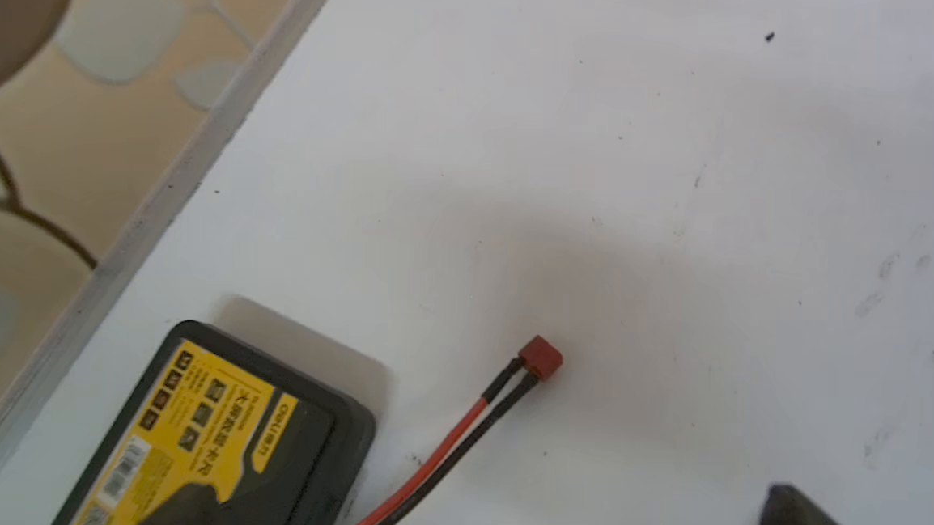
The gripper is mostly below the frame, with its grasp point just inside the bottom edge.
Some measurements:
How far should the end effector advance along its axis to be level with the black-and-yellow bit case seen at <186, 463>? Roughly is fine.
about 0.07 m
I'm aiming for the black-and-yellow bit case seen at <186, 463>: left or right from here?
left
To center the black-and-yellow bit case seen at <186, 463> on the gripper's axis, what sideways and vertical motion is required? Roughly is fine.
left: 0.10 m, down: 0.07 m
